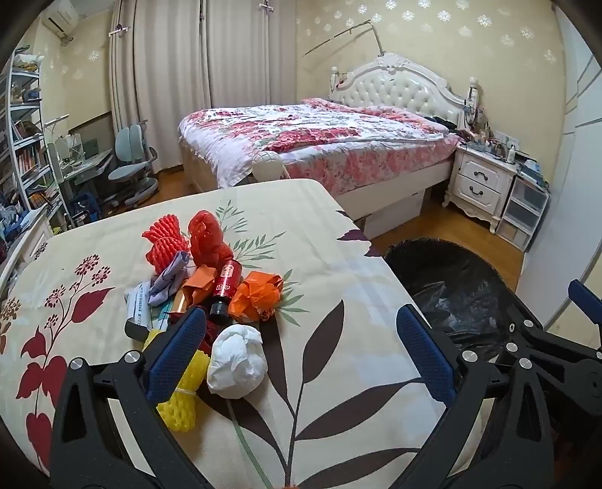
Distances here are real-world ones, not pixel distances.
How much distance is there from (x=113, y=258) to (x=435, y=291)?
1.957ft

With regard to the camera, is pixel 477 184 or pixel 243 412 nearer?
pixel 243 412

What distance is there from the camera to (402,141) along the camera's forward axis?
3.463 ft

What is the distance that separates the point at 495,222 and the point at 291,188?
5.933ft

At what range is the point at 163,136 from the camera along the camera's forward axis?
2233 mm

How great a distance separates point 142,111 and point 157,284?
2.849m

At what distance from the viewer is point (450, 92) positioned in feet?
4.983

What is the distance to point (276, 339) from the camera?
19.3 cm

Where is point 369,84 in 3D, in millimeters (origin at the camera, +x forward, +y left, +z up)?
(2150, -778, 1828)

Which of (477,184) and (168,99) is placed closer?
(477,184)

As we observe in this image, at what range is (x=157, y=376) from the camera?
59 millimetres

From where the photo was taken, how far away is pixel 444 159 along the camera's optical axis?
140.1 cm

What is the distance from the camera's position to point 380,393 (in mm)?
151

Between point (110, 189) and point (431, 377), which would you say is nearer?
point (431, 377)

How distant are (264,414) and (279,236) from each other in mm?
226

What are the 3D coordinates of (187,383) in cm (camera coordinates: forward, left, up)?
(12.9, 8.2, -10.1)

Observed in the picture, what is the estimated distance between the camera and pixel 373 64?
1979 mm

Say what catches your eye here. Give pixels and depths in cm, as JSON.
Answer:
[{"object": "white crumpled wad", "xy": [236, 361], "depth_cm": 13.3}, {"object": "bed", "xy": [322, 143], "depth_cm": 81.3}, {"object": "white nightstand", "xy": [482, 184], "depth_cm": 135.6}, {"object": "floral tablecloth", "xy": [339, 301], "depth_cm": 23.0}, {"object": "desk chair", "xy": [132, 169], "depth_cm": 176.7}]
